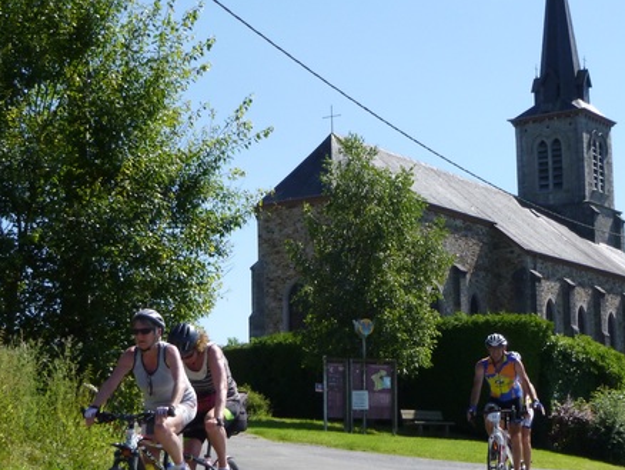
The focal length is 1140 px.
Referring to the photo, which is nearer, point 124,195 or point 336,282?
point 124,195

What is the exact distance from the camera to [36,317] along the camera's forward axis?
14072 mm

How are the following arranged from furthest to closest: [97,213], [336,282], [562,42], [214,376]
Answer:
[562,42] → [336,282] → [97,213] → [214,376]

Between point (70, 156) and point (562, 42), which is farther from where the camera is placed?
point (562, 42)

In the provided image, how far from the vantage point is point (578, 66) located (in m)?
76.1

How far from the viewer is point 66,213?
1360 centimetres

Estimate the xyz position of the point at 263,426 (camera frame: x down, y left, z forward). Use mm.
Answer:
(4571, 1176, 27266)

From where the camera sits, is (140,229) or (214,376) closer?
(214,376)

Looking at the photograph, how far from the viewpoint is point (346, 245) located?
3269 centimetres

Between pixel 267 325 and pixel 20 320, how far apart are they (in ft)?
106

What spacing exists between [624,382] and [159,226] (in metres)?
25.8

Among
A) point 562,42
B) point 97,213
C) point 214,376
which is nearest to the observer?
point 214,376

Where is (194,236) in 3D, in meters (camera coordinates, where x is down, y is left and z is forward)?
(0.02, 1.49, 14.42)

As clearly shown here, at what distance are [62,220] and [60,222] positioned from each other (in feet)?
0.19

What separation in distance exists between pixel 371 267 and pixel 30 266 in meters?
18.8

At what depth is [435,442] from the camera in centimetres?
2578

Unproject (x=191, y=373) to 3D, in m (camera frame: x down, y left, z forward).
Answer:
(1.08, 0.94, 8.90)

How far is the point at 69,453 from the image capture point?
36.3 ft

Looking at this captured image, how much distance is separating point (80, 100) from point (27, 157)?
114 centimetres

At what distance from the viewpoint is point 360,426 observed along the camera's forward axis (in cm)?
2991

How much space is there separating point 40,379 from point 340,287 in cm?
2024

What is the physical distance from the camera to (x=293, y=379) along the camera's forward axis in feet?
121

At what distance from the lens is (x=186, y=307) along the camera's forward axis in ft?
47.2
